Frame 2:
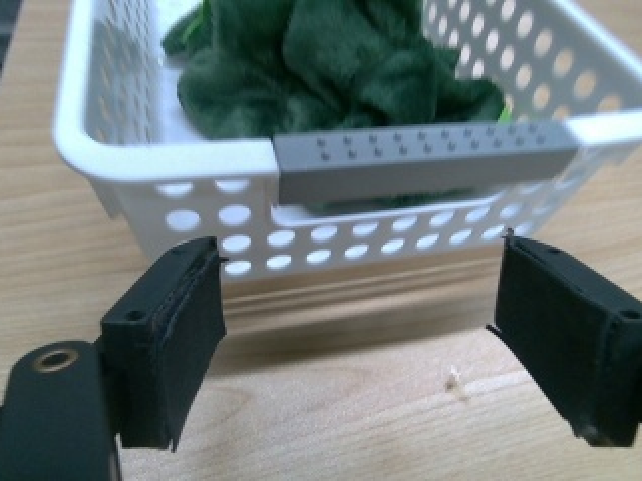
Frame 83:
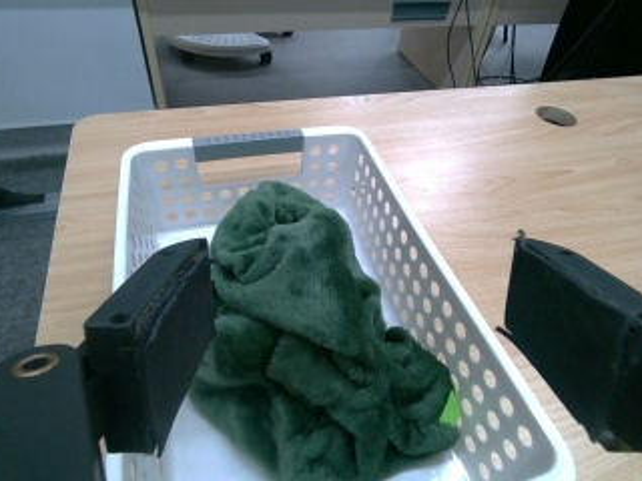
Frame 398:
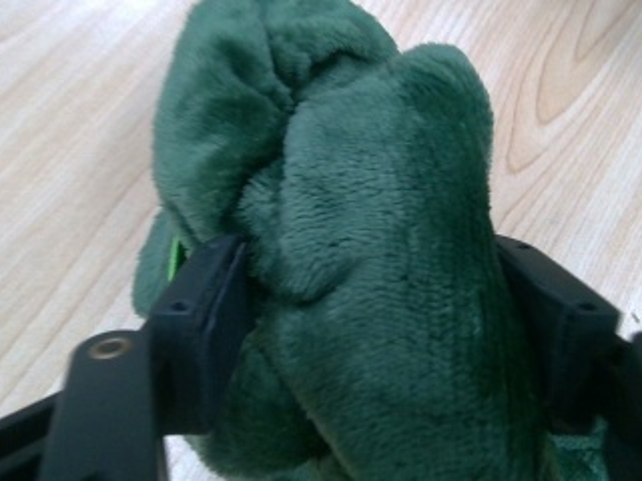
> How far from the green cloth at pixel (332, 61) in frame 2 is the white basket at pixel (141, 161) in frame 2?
distance from the white basket at pixel (141, 161) in frame 2 to the green cloth at pixel (332, 61) in frame 2 is roughly 95 millimetres
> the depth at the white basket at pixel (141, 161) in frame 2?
The camera depth at the white basket at pixel (141, 161) in frame 2 is 91 millimetres.
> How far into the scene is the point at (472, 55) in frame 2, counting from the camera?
The range from the camera to the point at (472, 55) in frame 2 is 214 millimetres.
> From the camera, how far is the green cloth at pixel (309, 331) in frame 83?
The range from the camera to the green cloth at pixel (309, 331) in frame 83 is 193 millimetres.
